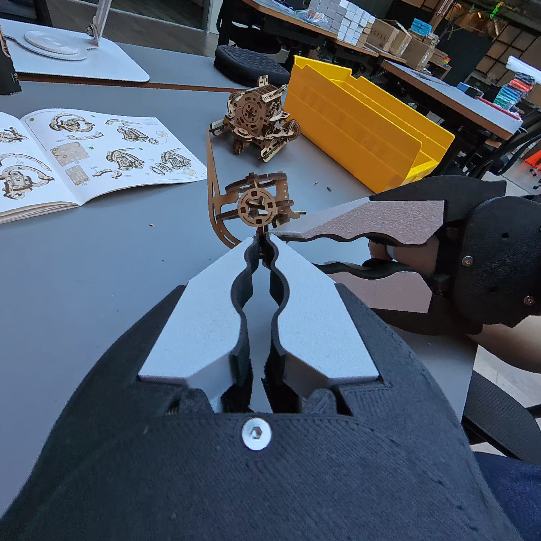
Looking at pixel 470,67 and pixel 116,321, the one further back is pixel 470,67.
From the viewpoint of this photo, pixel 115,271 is 0.19 m away.
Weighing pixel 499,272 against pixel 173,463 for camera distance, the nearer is pixel 173,463.
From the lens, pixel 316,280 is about 0.10 m away.
